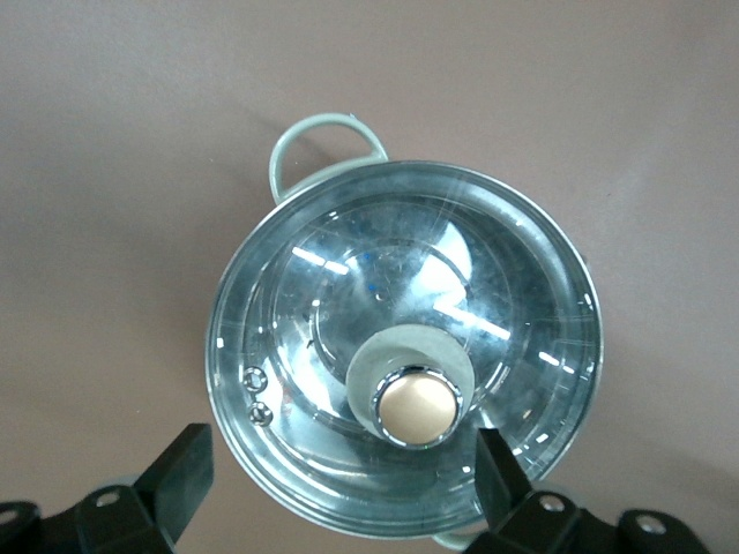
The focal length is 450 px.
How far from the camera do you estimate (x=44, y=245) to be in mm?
376

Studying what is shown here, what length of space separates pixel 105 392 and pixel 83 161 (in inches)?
7.99

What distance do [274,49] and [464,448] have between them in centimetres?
33.3

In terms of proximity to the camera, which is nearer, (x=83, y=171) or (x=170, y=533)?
(x=170, y=533)

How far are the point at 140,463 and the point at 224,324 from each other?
248mm

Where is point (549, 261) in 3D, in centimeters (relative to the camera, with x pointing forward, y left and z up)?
(27.2, -10.7, 1.3)

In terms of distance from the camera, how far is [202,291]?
389mm

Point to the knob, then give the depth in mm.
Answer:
(417, 406), 214 mm

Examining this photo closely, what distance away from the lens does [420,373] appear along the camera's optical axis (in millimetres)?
213

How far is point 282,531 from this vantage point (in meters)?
0.432

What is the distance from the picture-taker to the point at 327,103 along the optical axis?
0.368 m

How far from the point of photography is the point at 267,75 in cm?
36.2

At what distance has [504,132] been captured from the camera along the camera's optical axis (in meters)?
0.379

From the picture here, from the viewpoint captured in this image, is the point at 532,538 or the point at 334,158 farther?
the point at 334,158

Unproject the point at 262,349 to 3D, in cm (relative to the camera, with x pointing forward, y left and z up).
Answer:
(28.5, 7.0, -4.3)

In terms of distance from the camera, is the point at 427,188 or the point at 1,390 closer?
the point at 427,188

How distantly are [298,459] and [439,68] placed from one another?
317mm

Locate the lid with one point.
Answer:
(345, 287)

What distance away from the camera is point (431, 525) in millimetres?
277
